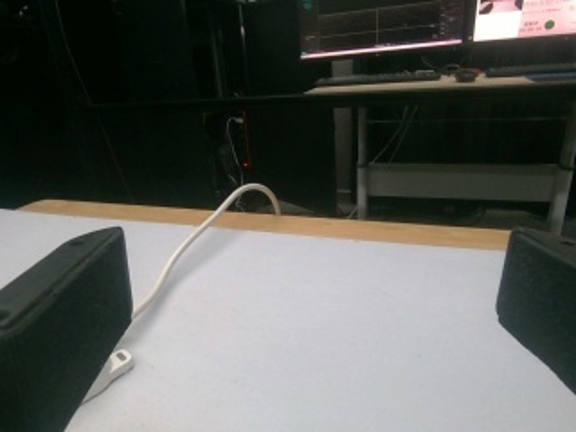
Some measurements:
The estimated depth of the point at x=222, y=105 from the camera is 46.4 in.
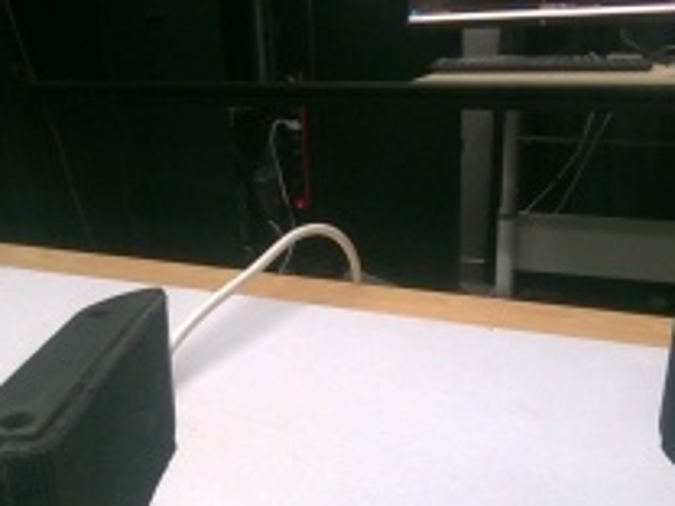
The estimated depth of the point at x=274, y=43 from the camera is 85.9 in.
